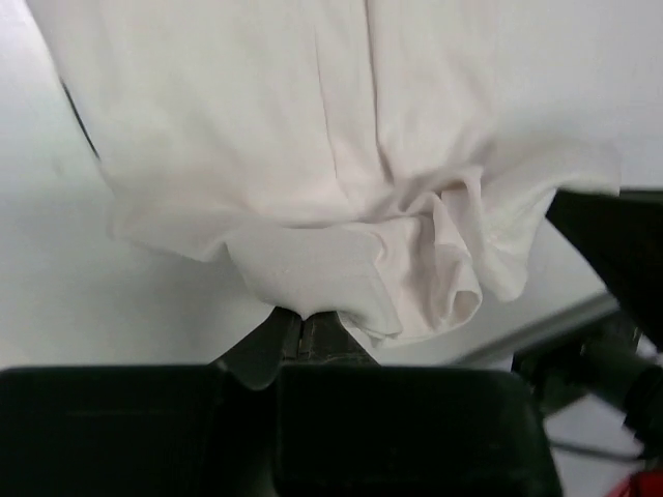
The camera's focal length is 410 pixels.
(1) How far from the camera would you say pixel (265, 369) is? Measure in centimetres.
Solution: About 7.7 centimetres
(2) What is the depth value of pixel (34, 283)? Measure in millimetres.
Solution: About 187 millimetres
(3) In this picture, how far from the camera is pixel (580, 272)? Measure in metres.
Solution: About 0.383 metres
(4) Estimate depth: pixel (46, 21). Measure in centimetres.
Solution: About 15.9 centimetres
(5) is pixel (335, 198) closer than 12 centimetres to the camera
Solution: No
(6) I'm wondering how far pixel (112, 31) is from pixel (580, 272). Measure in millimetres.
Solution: About 411 millimetres
